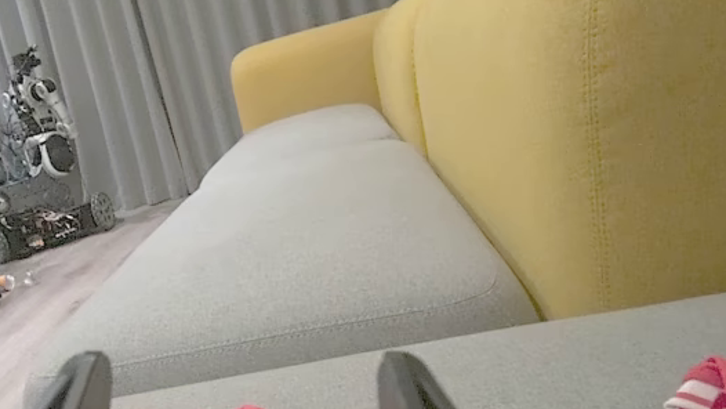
What distance separates pixel (10, 220) from the camera, in cm? A rough figure will do. Leave out the unit.
Answer:
321
How far away from the viewer does pixel (159, 295) sit, in cm? A rough figure will do. Leave out the unit.
Answer:
78
Okay, how far behind pixel (200, 351) does pixel (58, 112) sit, in cm? A rough figure will do. Leave out the unit.
Answer:
273
Find the distance between pixel (10, 220) and pixel (65, 219). Measure in cm. A rough figure will do. Leave out the unit.
Answer:
27
what is distance of pixel (715, 86) to the camera
Measure in cm. A rough figure will do. Leave out the unit.
Answer:
58
the camera and pixel (151, 369) more than 100 centimeters apart?
Answer:
no
what is distance of pixel (65, 219) to the camera
Measure in cm. A rough figure will do. Leave out the unit.
Answer:
329
